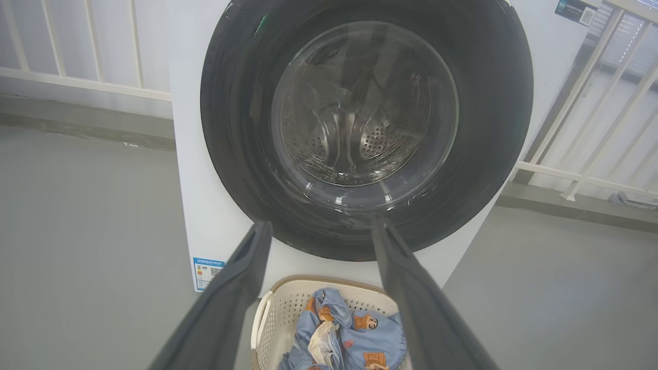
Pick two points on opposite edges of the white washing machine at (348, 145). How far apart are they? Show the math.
True size: about 53.0 cm
Opposite edges: (176, 145), (523, 145)
Size in the image = 523 - 176 = 347 px
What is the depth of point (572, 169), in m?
1.273
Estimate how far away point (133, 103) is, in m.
1.172
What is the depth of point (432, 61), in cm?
36.4
